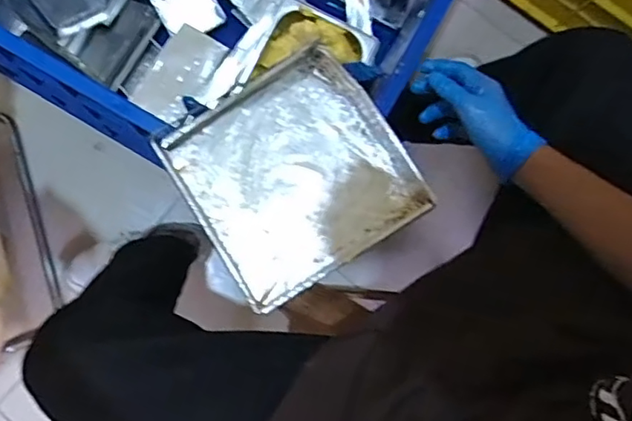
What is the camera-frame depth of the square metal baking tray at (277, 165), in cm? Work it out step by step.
Edge pixels: (203, 230), (383, 116)
Real size across the view ~ 23.6 cm
Size in the image = sqrt((383 - 203)**2 + (230 - 116)**2) = 213 px
Focal length ~ 570 px
Depth = focal length * real size / size in the image = 570 * 23.6 / 213 = 63.2 cm
